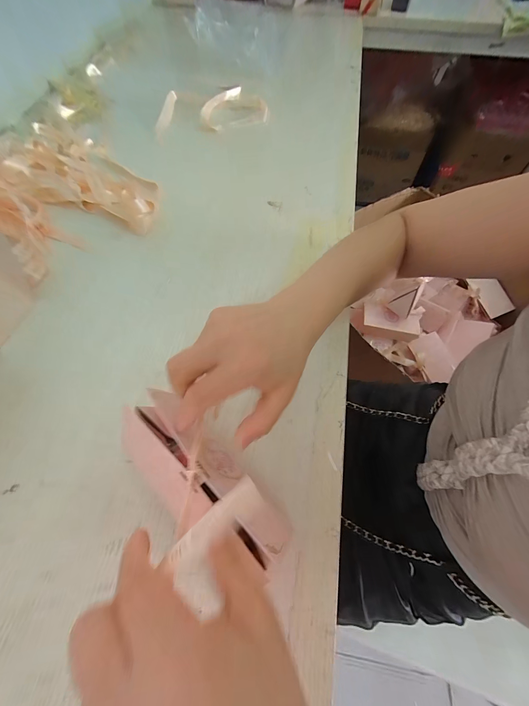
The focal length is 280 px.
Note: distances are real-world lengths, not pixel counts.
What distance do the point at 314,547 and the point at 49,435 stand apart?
28.5 centimetres

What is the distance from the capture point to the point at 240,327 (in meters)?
0.200

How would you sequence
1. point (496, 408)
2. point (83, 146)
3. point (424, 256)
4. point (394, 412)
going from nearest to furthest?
point (496, 408)
point (424, 256)
point (394, 412)
point (83, 146)

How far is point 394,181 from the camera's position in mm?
1371

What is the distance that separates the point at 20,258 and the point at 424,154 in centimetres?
156.2

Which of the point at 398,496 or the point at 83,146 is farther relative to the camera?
the point at 83,146

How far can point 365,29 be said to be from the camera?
0.832 m

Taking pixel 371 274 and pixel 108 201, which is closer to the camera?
pixel 371 274

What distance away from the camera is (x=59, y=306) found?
1.204 ft

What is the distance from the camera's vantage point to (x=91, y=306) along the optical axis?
1.196 feet

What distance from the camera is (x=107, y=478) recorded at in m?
0.272

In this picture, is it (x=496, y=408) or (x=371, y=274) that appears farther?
(x=371, y=274)

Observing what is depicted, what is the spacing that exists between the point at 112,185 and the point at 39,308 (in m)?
0.243

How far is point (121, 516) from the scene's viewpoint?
25.7cm

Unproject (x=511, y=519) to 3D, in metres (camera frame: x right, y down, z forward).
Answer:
(0.175, 0.118, 0.198)

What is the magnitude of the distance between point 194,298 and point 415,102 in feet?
4.515

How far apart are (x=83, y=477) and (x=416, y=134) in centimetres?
160.7

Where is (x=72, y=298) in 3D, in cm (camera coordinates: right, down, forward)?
(-25.6, -7.3, 37.3)

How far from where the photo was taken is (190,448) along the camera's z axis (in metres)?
0.203

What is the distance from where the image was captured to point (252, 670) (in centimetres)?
12.4

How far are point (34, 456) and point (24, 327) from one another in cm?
16.7

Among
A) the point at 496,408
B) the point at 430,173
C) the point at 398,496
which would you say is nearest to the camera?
the point at 496,408

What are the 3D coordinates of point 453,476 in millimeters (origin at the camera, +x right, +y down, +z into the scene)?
(197, 129, 293)
